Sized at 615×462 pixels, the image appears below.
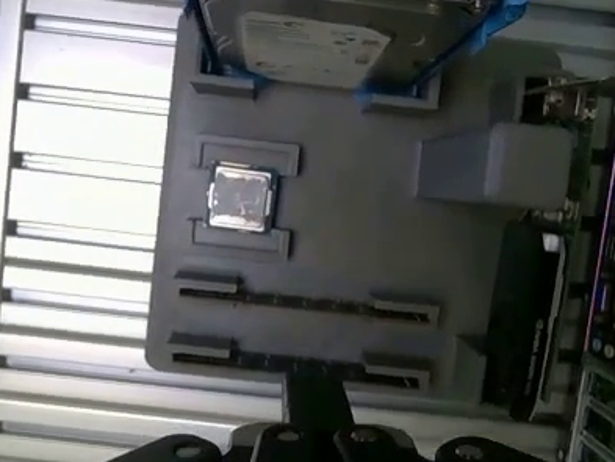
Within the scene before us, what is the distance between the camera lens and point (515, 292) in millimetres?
311

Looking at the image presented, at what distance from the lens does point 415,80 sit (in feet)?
1.013

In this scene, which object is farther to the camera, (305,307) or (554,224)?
(305,307)

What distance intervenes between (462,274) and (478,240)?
22 mm

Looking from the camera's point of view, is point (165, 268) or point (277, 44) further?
point (165, 268)

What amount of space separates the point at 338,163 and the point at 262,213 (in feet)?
0.172

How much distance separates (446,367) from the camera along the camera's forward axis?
0.363 metres

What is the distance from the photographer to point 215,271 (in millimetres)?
348

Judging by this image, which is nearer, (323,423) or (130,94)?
(323,423)

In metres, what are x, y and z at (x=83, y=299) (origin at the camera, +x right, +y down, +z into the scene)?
(-0.131, 0.040, 0.355)

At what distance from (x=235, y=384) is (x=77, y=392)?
0.094m

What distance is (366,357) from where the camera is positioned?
0.356 meters

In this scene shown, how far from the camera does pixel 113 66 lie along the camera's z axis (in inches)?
13.57

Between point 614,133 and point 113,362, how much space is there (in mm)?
318

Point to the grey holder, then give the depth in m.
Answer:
(360, 232), 0.354 m

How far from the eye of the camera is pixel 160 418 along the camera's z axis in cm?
36.4

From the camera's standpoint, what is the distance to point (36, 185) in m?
0.347

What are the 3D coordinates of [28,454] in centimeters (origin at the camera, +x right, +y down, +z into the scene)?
(-16.7, 13.4, 36.1)
